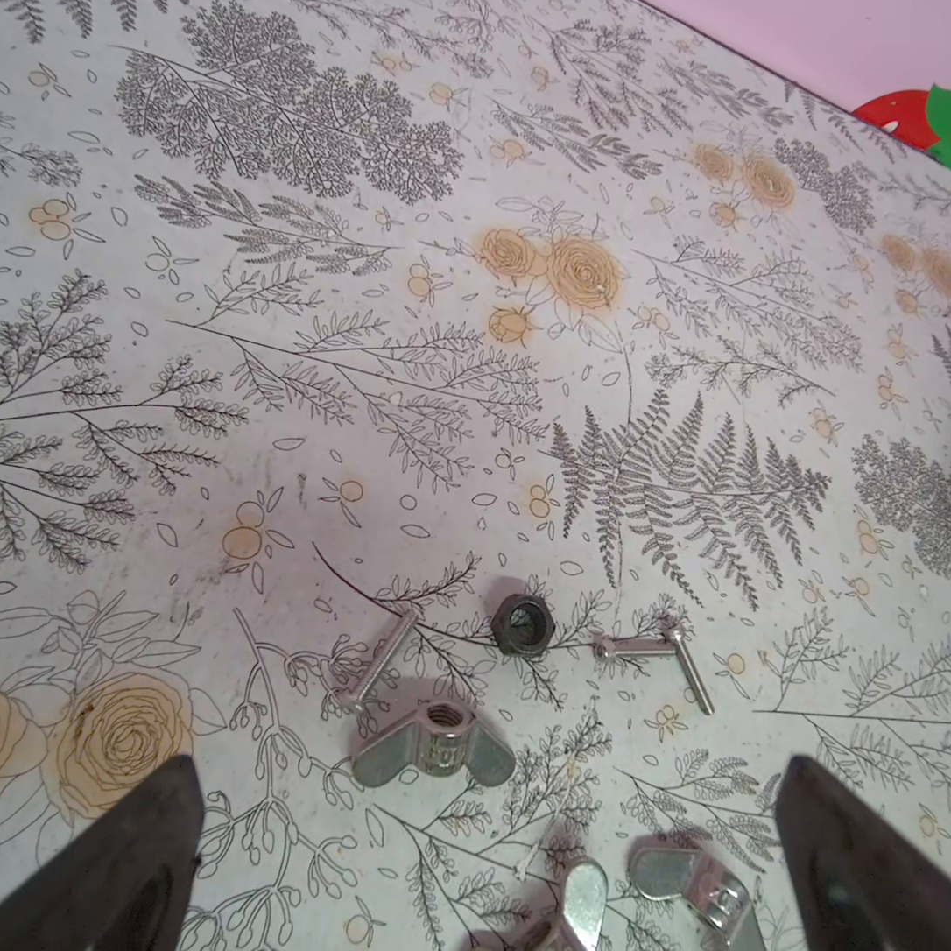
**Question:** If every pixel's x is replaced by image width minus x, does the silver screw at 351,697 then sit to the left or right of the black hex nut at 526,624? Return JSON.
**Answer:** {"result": "right"}

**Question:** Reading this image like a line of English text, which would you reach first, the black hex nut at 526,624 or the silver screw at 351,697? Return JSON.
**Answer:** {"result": "the silver screw"}

